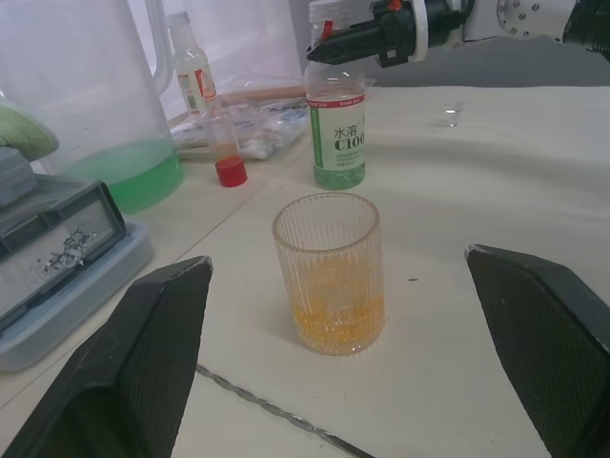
Which is the far one, point (315, 350) or point (375, 407)?
[A] point (315, 350) [B] point (375, 407)
A
Is it point (31, 344) or point (371, 367) that's farther from the camera?
[A] point (31, 344) [B] point (371, 367)
A
Tell me how far into the scene point (540, 31) sits, measured from the camera.
[A] 61.4 centimeters [B] 33.1 centimeters
B
Say the depth of point (7, 55).
[A] 51.8 centimeters [B] 26.0 centimeters [C] 18.4 centimeters [D] 36.7 centimeters
D
What's the straight distance from point (31, 344) over to point (540, 31)?
[A] 163.2 centimeters [B] 90.5 centimeters [C] 50.2 centimeters [D] 27.8 centimeters
C
If I'm looking through this camera, how far away is point (184, 391)?
[A] 2.2 centimeters [B] 7.8 centimeters [C] 4.1 centimeters
B
Give the 3D distance separating point (7, 55) and point (315, 350).
[A] 41.1 centimeters [B] 174.0 centimeters [C] 358.1 centimeters [D] 84.6 centimeters
A
